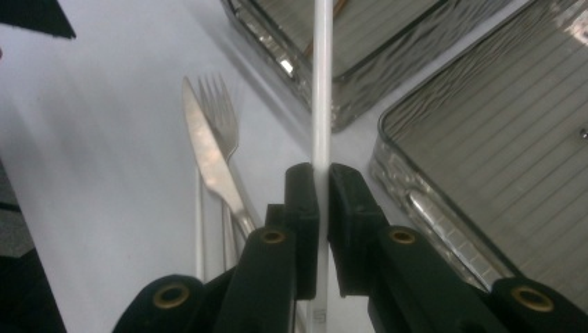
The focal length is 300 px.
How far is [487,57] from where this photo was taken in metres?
0.19

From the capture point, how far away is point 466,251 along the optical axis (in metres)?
0.16

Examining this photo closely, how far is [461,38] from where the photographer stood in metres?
0.23

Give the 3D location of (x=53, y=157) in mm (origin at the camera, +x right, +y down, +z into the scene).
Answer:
(-204, -8, 254)

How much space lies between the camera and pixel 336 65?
0.790 feet

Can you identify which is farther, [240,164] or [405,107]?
[240,164]

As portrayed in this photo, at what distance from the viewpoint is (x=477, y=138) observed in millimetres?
211

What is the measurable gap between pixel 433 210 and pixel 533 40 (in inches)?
6.50

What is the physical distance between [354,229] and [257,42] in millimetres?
192

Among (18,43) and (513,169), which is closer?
(513,169)

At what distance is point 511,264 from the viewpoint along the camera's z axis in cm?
12.1

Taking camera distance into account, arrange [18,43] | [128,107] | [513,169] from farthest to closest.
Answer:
[18,43] → [128,107] → [513,169]

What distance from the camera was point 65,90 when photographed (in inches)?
10.66

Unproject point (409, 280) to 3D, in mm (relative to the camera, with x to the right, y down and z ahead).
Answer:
(21, 21, 55)

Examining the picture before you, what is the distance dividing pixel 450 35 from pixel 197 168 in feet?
0.68

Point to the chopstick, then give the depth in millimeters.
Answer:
(322, 77), 87 millimeters

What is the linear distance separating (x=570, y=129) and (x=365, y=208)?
0.22 m

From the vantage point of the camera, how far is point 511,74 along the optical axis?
0.22m
